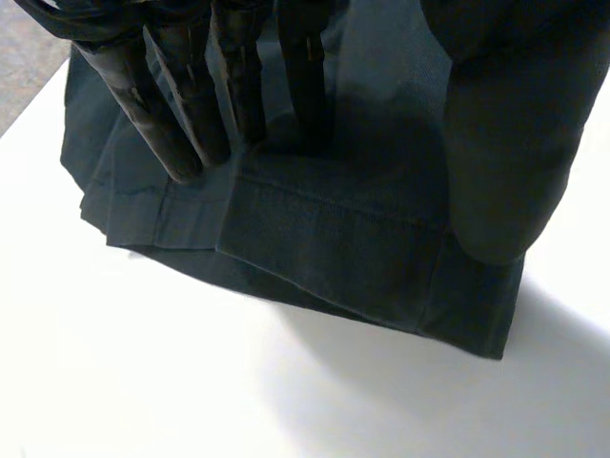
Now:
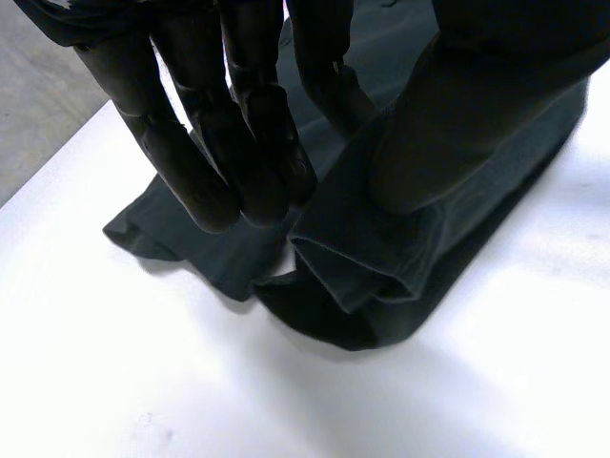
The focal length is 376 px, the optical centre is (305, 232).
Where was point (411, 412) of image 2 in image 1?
out of view
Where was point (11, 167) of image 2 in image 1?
out of view
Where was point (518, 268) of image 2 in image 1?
out of view
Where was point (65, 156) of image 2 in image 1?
out of view
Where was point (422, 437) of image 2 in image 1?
out of view
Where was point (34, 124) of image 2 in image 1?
out of view
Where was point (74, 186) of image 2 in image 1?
out of view
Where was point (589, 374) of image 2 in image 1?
out of view
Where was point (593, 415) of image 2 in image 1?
out of view
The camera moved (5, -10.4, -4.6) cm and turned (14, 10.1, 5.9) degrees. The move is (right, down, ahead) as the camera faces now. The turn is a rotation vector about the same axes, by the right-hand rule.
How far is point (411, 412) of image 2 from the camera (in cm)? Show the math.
Match in image 1: out of view, so can't triangulate
Depth ≈ 20.8 cm
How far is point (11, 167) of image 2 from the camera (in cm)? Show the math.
Match in image 1: out of view, so can't triangulate
Depth ≈ 62.8 cm
